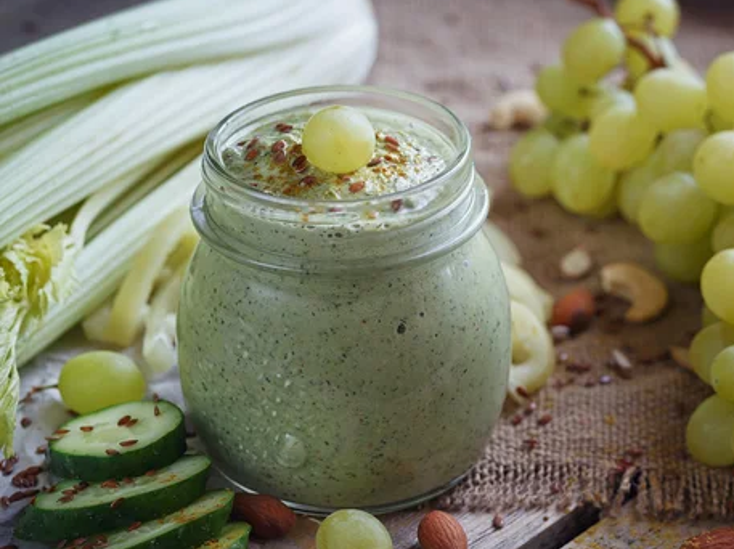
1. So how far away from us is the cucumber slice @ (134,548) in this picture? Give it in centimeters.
40.5
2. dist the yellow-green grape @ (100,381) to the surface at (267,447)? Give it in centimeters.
6.5
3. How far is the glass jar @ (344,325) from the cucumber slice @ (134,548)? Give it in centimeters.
7.3
